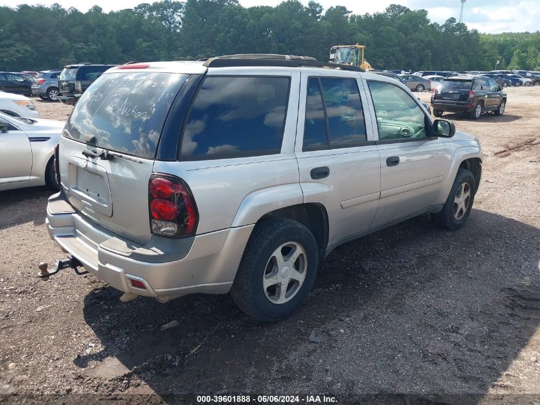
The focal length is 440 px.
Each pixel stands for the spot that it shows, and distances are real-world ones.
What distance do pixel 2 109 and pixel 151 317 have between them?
27.6 ft

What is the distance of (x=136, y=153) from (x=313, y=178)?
4.45 feet

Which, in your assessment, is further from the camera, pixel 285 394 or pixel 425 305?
pixel 425 305

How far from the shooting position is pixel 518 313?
3678mm

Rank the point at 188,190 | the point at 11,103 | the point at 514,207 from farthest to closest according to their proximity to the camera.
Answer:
the point at 11,103
the point at 514,207
the point at 188,190

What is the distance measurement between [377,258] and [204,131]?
8.68 ft

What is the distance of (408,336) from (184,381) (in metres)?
1.68

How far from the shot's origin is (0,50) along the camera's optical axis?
187ft

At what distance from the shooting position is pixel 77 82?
1750 cm

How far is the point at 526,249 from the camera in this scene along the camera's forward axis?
502 cm

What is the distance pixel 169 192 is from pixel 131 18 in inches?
3275

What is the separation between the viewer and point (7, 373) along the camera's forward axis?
2.88 m

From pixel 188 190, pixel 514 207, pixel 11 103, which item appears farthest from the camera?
pixel 11 103

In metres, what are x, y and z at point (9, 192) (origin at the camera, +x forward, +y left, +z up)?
(7.15, 4.25, 0.16)

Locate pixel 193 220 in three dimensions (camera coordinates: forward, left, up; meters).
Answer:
(2.74, 0.48, -0.11)

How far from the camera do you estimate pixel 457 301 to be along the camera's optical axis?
3854 millimetres

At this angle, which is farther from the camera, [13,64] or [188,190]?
[13,64]

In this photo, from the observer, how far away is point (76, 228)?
3443 mm

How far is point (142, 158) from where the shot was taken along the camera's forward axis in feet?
9.22

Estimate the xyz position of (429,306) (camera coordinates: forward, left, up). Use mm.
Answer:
(3752, -1362, -892)

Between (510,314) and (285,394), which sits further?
(510,314)

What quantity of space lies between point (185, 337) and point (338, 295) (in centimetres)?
141

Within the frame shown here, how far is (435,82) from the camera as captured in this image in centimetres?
4097
